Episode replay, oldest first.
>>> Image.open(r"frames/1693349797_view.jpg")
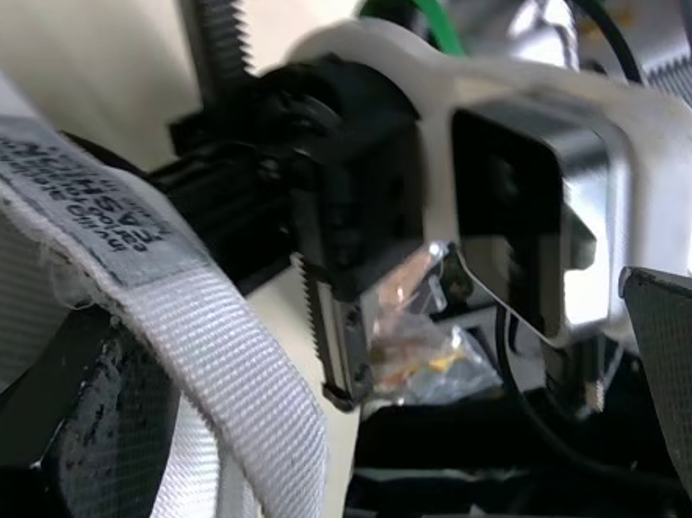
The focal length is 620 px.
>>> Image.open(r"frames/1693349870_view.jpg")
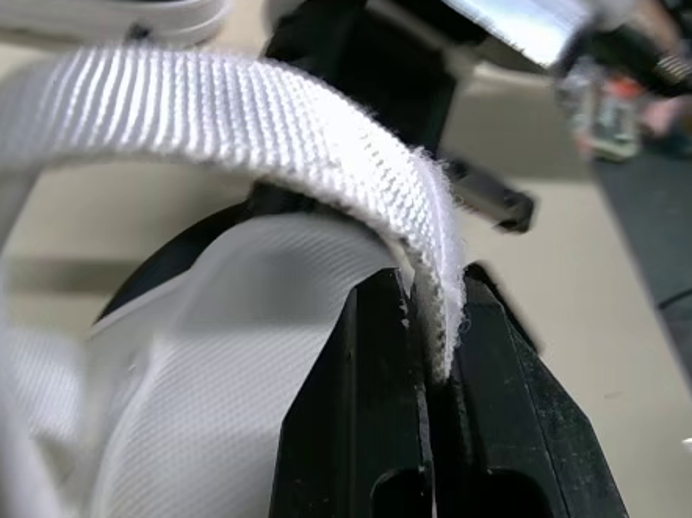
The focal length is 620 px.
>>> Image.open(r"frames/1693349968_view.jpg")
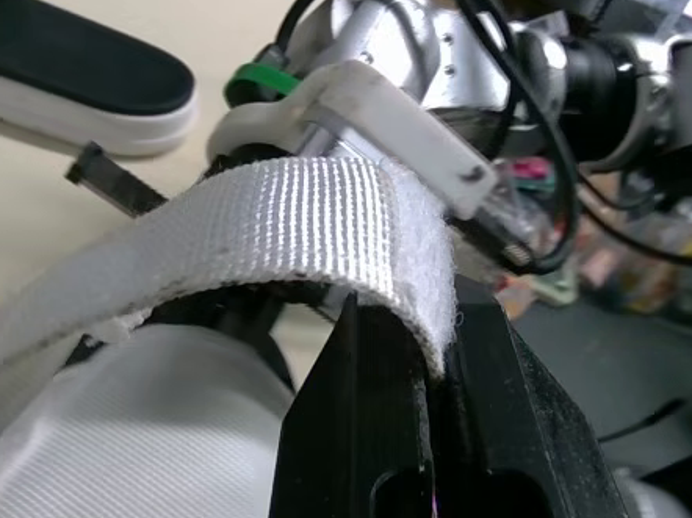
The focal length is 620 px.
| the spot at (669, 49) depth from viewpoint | 27.6 centimeters |
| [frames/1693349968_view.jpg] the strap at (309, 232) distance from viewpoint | 6.8 centimeters |
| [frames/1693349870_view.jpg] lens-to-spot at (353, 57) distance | 14.1 centimeters |
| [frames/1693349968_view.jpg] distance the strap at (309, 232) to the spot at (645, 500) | 39.6 centimeters |
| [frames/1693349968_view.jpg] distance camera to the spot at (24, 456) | 12.2 centimeters |
